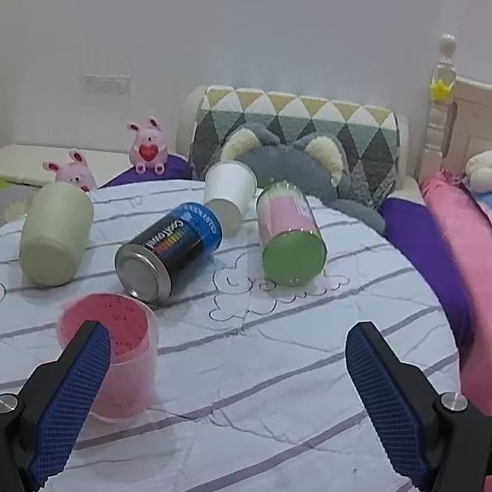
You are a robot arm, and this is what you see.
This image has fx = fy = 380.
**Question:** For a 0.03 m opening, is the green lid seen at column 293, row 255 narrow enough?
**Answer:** No

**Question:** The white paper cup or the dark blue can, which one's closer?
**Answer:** That's the dark blue can.

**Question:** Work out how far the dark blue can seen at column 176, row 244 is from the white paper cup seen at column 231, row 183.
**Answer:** 0.165 m

